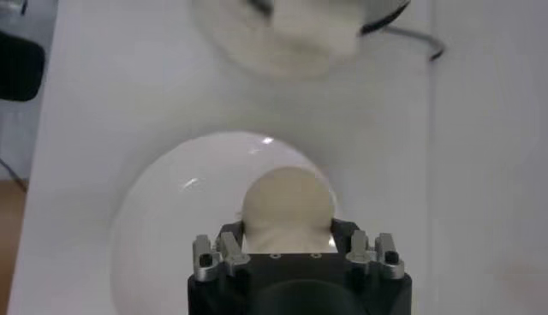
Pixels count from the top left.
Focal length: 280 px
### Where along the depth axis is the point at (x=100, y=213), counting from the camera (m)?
0.35 metres

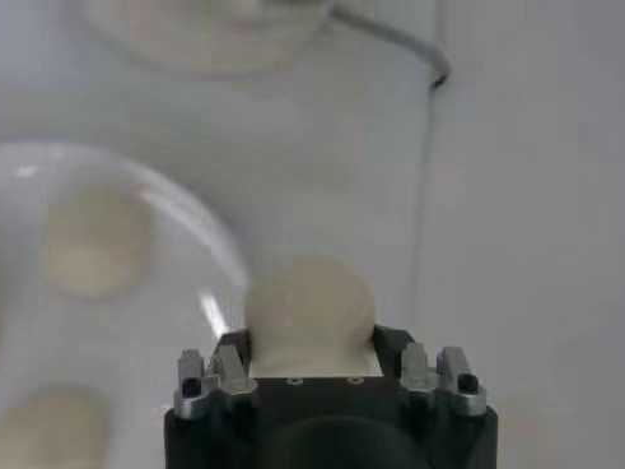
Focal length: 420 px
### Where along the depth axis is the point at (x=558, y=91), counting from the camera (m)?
0.62 metres

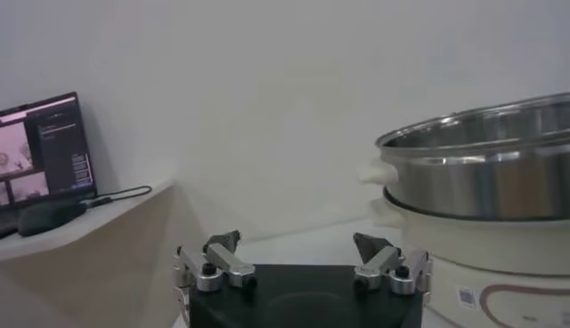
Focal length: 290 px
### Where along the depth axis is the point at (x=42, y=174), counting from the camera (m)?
0.71 metres

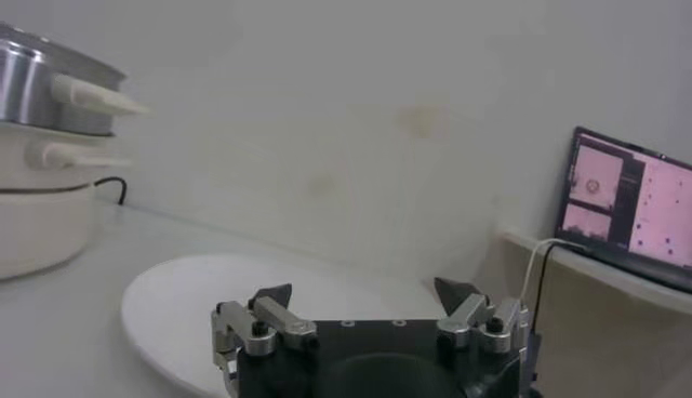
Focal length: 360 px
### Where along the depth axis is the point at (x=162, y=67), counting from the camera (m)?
0.66 metres

